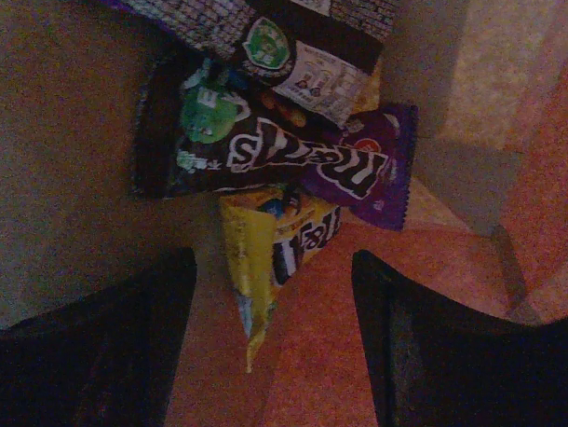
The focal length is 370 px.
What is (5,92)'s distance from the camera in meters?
0.083

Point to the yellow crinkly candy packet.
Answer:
(275, 240)

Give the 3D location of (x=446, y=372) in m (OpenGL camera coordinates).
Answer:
(0.027, -0.027, -0.061)

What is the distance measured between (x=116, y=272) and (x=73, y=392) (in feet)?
0.196

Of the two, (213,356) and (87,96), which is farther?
(213,356)

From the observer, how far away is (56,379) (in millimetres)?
61

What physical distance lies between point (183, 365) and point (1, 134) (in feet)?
0.389

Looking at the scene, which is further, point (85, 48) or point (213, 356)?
point (213, 356)

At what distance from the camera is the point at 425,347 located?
0.070 m

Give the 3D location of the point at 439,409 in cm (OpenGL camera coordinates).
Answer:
(2.9, -3.7, -6.8)

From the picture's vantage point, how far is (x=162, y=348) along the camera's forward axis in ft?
0.363

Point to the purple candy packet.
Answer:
(377, 170)

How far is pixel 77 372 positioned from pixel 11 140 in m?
0.057

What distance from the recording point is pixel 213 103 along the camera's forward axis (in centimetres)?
10.3

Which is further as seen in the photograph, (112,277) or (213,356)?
(213,356)

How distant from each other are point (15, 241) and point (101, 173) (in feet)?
0.092

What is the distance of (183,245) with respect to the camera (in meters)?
0.144

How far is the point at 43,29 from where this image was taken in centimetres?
8.5

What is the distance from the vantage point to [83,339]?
68mm
